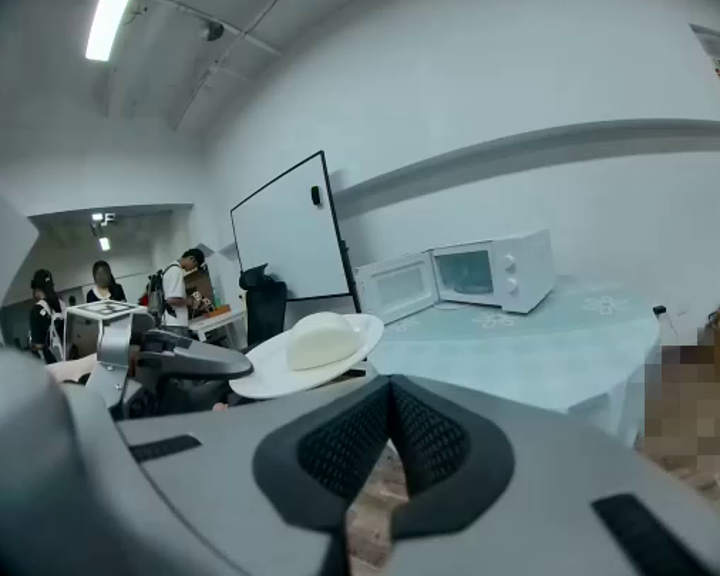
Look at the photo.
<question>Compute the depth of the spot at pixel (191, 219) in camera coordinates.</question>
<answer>245.6 centimetres</answer>
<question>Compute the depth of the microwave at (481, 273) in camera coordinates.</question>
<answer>77.4 centimetres</answer>
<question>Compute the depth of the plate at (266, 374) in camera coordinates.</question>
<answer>21.1 centimetres</answer>
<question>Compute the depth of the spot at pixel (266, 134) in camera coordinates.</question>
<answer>160.7 centimetres</answer>
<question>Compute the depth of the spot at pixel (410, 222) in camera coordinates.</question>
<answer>128.3 centimetres</answer>
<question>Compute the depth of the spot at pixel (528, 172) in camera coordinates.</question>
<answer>84.3 centimetres</answer>
